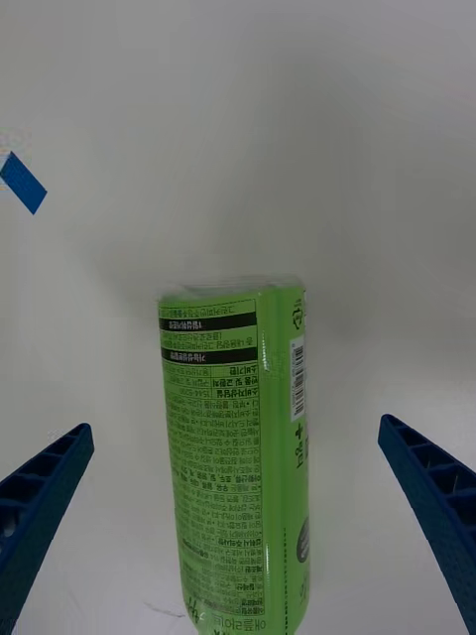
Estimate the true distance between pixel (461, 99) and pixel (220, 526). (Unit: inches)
~7.8 inches
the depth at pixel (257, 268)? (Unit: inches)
~7.8 inches
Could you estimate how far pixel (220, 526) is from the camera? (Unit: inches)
~6.1 inches
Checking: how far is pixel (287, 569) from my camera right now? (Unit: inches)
~6.4 inches
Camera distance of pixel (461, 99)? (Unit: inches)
~6.2 inches
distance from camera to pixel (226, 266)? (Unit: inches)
~8.0 inches
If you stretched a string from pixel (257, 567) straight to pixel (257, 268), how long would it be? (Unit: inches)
~5.2 inches
